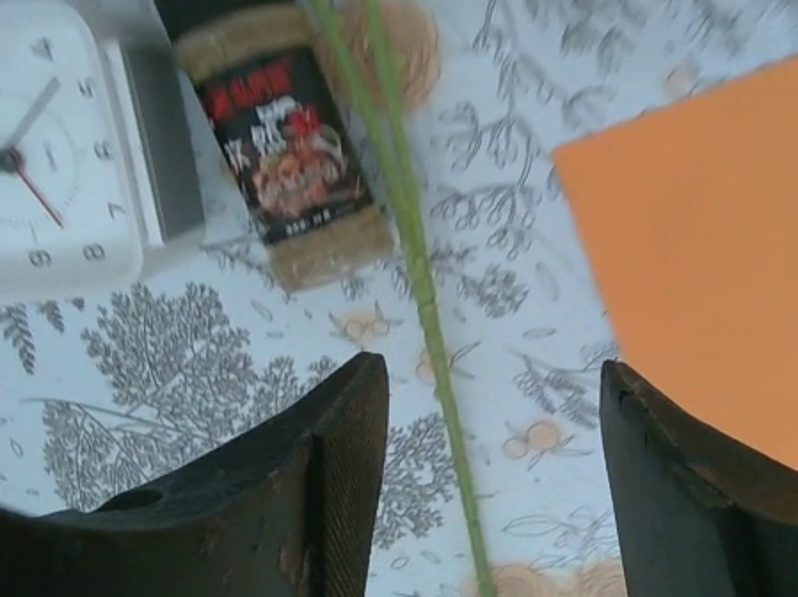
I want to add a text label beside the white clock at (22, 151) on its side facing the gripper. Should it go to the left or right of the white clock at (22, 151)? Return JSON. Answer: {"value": "right"}
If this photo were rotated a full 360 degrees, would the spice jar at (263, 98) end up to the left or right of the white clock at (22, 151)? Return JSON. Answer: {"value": "right"}
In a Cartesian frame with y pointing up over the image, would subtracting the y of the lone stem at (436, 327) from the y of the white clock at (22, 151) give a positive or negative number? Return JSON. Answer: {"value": "positive"}
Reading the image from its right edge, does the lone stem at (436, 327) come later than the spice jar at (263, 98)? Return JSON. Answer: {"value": "no"}
